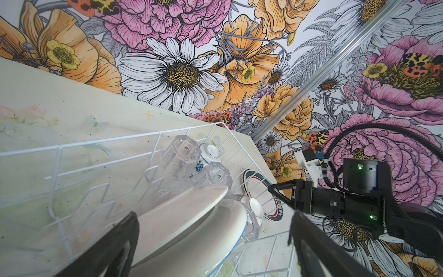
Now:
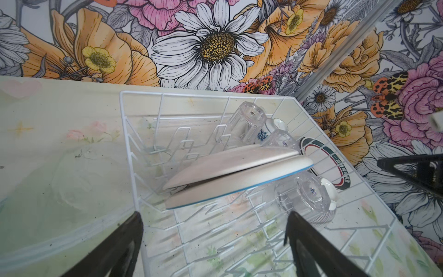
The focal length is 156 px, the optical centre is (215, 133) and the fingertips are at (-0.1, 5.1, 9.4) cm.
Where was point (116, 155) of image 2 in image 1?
[45, 141]
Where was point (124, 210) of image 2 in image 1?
[32, 195]
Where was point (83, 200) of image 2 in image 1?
out of view
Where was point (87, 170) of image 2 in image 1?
[3, 147]
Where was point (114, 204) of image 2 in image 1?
[21, 186]
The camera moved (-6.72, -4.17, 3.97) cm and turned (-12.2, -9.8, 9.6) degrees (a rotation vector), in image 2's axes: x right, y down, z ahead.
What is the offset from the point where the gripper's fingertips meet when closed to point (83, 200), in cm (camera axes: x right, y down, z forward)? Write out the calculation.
In image 1: out of view, so can't triangulate
Estimated depth ≈ 22.8 cm
Right of the camera ≈ -19.4 cm
Down from the camera ≈ 9.3 cm
From the fingertips = (right, down, depth) - fingertips = (-19.4, 9.3, 22.8) - (-0.1, 5.1, 9.4) = (-19.3, 4.2, 13.4) cm
Between the fingers? no
